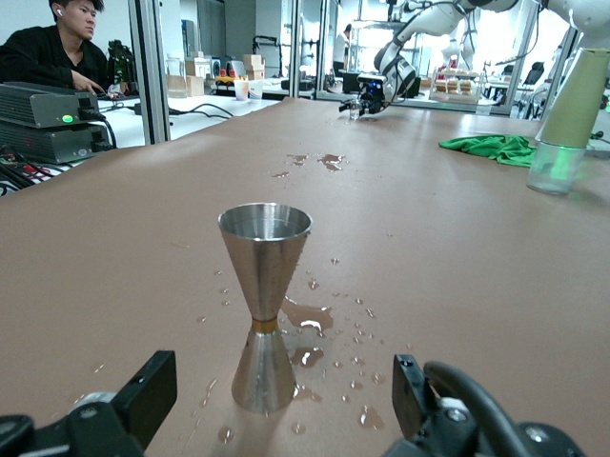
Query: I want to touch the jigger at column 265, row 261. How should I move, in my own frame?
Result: Left 0.4 in, up 1.9 in, forward 0.5 in.
